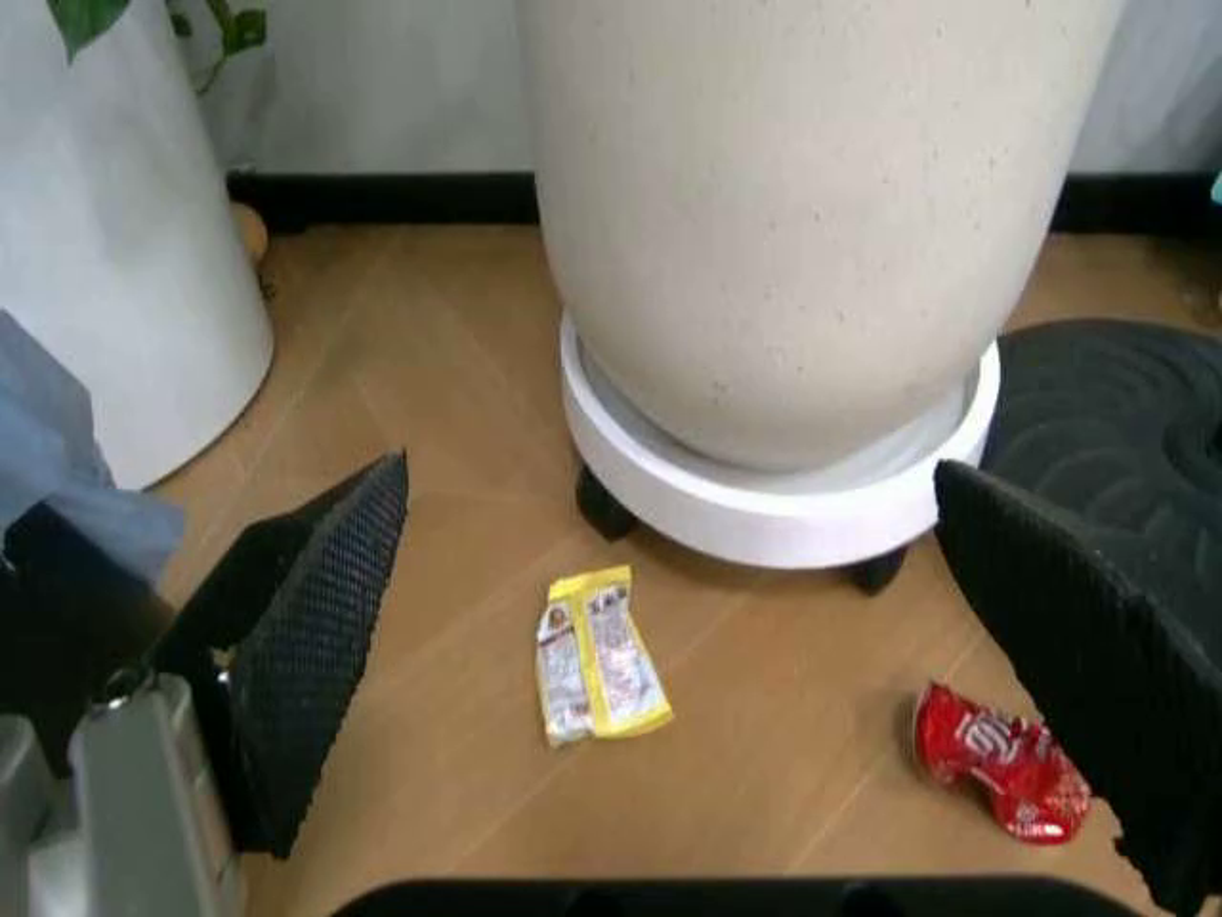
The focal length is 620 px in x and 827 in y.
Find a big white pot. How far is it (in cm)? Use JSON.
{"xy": [802, 230], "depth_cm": 37.6}
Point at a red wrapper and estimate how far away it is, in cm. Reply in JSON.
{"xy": [999, 759], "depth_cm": 45.0}
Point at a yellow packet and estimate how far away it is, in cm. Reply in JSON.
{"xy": [600, 656], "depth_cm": 54.9}
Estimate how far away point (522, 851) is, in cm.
48.3
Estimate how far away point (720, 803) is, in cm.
49.4
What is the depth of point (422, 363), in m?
0.835
